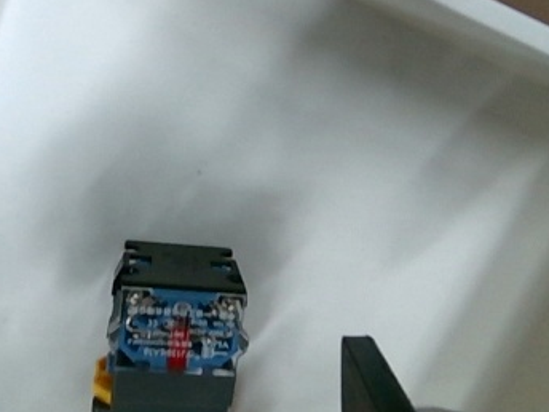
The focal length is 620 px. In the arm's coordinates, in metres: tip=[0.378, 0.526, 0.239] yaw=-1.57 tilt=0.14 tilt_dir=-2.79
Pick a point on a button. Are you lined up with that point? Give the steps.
Button: pixel (177, 352)
Spot straight below the gripper: (159, 348)
Offset right in the image: about 0.004 m
Offset up in the image: about 0.002 m
Image right, in the arm's axes = (cos(yaw), sin(yaw)) = (cos(-1.57), sin(-1.57)) = (0.001, -1.000)
Image up, in the arm's axes = (-sin(yaw), cos(yaw)) = (1.000, 0.001)
Move = offset right * image right + offset up * image up = 0.004 * (0.001, -1.000) + 0.002 * (1.000, 0.001) = (0.002, -0.004) m
New position = tip + move = (0.378, 0.526) + (0.002, -0.004) = (0.380, 0.522) m
Length of the move = sqrt(0.002^2 + (-0.004)^2) = 0.004 m
Lined up (within 0.02 m)? 0.004 < 0.02, so yes
